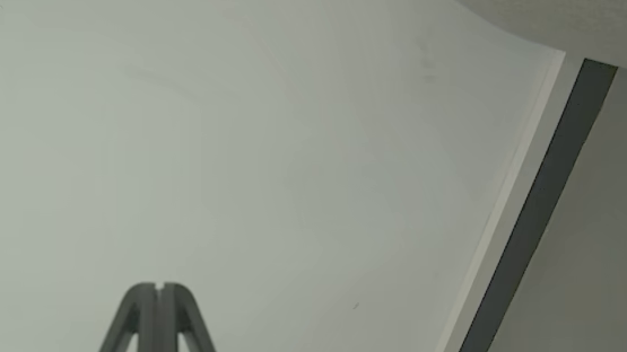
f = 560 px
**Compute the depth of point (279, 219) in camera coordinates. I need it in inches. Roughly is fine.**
24 inches.

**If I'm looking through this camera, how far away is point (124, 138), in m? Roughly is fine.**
0.54 meters.

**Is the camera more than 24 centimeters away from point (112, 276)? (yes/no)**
Yes.

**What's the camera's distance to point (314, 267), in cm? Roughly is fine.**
65 centimeters.

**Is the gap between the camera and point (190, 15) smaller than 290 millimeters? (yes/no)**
No.

